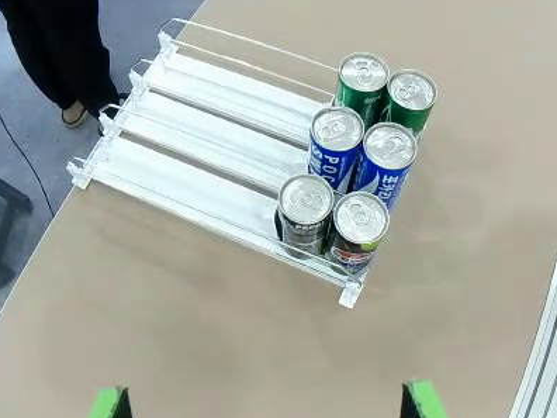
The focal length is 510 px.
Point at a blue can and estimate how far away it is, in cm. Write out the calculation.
Position in the image: (336, 130)
Edges: (310, 142), (358, 154)
Apparent size = sqrt((358 - 310)^2 + (154 - 142)^2) = 49 px
Physical size ≈ 4.7 cm
Distance = focal length * physical size / apparent size = 510 * 4.7 / 49 = 48.9 cm
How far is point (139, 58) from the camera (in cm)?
183.5
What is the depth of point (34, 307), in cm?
56.7
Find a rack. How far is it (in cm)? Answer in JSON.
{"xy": [204, 141], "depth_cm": 62.7}
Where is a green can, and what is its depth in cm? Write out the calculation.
Position in the image: (365, 73)
Edges: (338, 86), (384, 93)
Apparent size = sqrt((384 - 338)^2 + (93 - 86)^2) = 47 px
Physical size ≈ 4.7 cm
Distance = focal length * physical size / apparent size = 510 * 4.7 / 47 = 51.0 cm
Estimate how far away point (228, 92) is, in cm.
65.2
